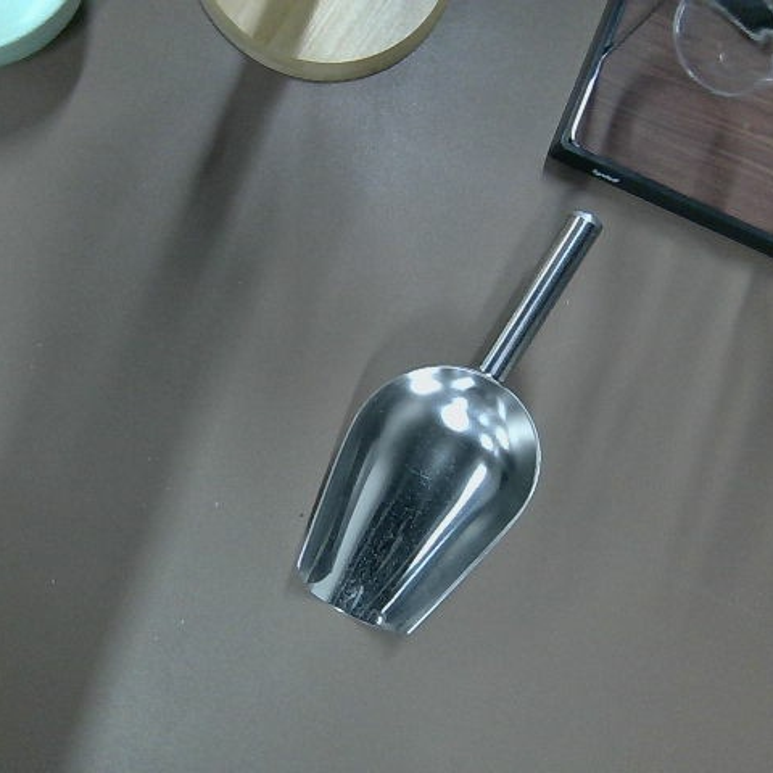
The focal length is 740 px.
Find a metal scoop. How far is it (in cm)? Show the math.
Pixel: (434, 474)
Edge pixels: (413, 371), (537, 474)
Apparent size = √((537 − 413)² + (474 − 371)²) = 161 px
Physical size ≈ 8.1 cm
Distance from the camera = focal length × physical size ÷ apparent size = 740 × 8.1 ÷ 161 = 37.2 cm
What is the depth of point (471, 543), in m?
0.380
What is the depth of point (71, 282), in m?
0.395
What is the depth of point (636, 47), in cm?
42.5
